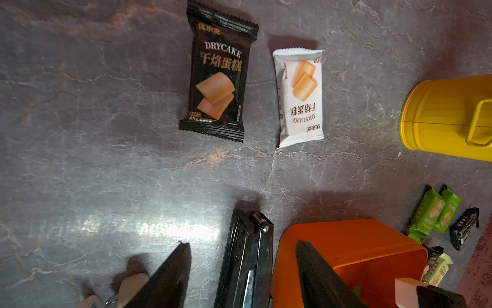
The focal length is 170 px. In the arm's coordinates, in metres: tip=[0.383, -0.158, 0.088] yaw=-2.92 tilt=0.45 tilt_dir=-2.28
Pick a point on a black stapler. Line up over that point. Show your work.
Black stapler: at (247, 266)
Where the gripper would land: (215, 193)
Gap right in the image ≈ 0.022 m
Gap up in the image ≈ -0.061 m
Image right, in the arm's axes = (cos(yaw), sin(yaw)) = (cos(-2.92), sin(-2.92)) = (-0.976, -0.220)
Image up, in the arm's axes = (-sin(yaw), cos(yaw)) = (0.220, -0.976)
Move = gap right * image right + gap up * image up = 0.022 * (-0.976, -0.220) + (-0.061) * (0.220, -0.976) = (-0.035, 0.055) m
New position = tip + move = (0.383, -0.158) + (-0.035, 0.055) = (0.348, -0.103) m
Distance to move = sqrt((-0.035)^2 + 0.055^2) = 0.065 m
Lined up before the move (within 0.02 m)? 0.065 >= 0.02, so no
